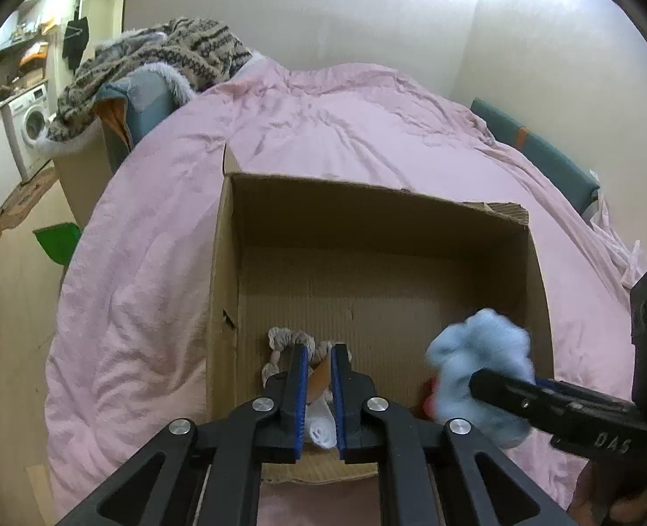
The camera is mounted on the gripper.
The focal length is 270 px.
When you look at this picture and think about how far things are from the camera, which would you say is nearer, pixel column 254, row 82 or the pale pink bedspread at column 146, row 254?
The pale pink bedspread at column 146, row 254 is closer to the camera.
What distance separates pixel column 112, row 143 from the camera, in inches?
It's 13.1 inches away.
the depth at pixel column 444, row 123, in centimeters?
That's 104.3 centimeters.
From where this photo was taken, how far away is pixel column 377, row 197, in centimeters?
Roughly 19.0 centimeters.
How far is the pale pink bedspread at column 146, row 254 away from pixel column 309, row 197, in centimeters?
Straight line: 22.0 centimeters.
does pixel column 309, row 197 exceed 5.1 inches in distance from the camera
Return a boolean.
True
